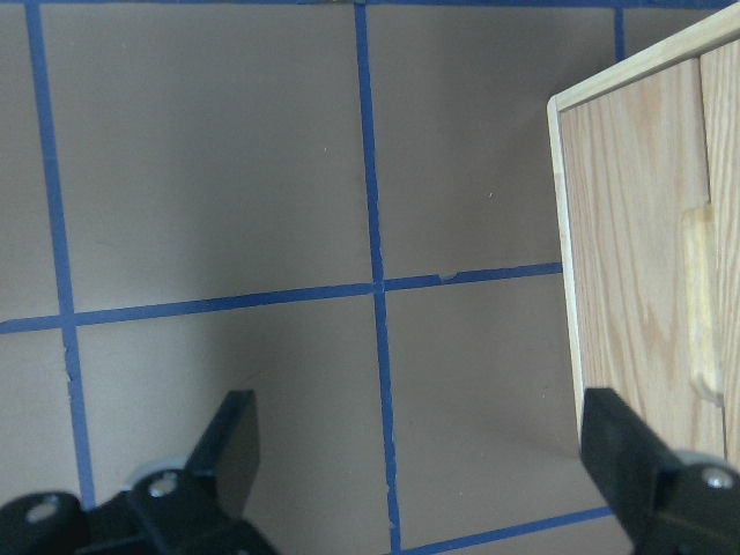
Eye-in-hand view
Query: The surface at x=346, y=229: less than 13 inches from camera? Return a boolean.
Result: False
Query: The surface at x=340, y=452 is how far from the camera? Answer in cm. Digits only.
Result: 45.6
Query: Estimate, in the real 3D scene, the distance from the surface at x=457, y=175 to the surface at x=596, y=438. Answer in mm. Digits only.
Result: 352
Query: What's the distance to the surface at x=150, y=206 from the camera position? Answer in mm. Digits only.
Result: 412
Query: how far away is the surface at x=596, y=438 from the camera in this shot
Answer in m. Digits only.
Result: 0.136
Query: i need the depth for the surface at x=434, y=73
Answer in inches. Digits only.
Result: 17.9
